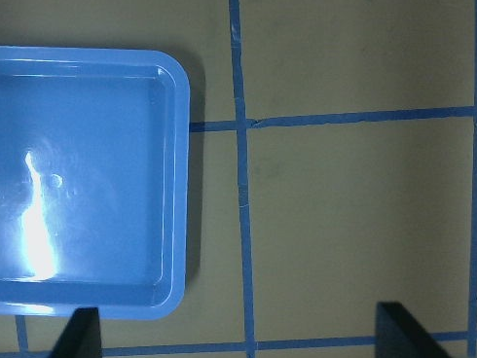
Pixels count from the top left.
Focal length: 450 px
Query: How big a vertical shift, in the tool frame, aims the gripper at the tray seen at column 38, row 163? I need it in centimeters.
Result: That's 1.1 centimetres up, gripper frame.
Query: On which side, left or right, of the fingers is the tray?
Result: Left, as far as I can tell.
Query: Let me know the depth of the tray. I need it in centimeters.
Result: Depth: 46.6 centimetres.
